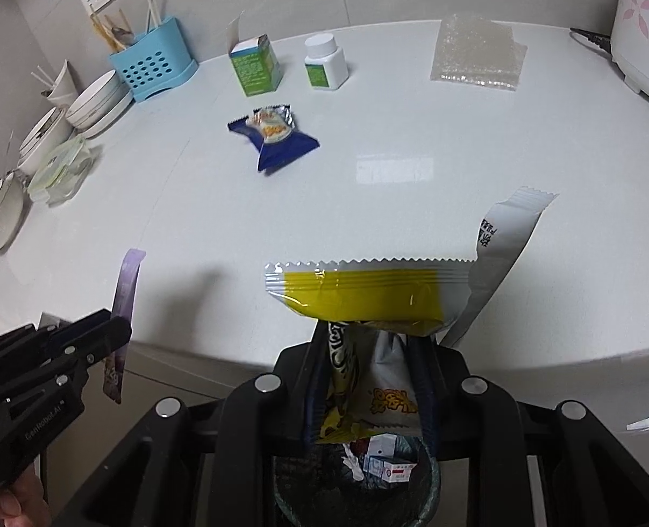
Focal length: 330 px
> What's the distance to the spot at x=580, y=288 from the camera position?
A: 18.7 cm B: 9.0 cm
A
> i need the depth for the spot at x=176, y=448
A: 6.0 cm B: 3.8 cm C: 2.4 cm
A
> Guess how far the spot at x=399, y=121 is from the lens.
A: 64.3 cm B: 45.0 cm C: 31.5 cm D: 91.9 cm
C
